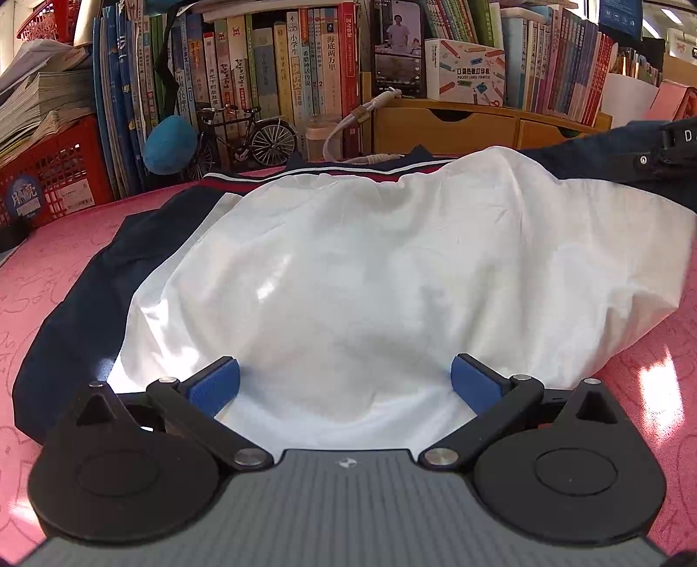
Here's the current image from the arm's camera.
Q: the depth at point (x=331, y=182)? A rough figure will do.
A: 25 centimeters
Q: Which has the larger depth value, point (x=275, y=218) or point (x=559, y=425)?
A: Point (x=275, y=218)
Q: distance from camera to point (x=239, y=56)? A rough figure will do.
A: 34 centimeters
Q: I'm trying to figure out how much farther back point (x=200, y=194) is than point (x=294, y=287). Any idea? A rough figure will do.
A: 10 centimeters
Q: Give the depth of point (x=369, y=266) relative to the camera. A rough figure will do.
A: 18 centimeters
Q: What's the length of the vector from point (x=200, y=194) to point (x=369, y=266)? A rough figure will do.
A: 18 centimeters
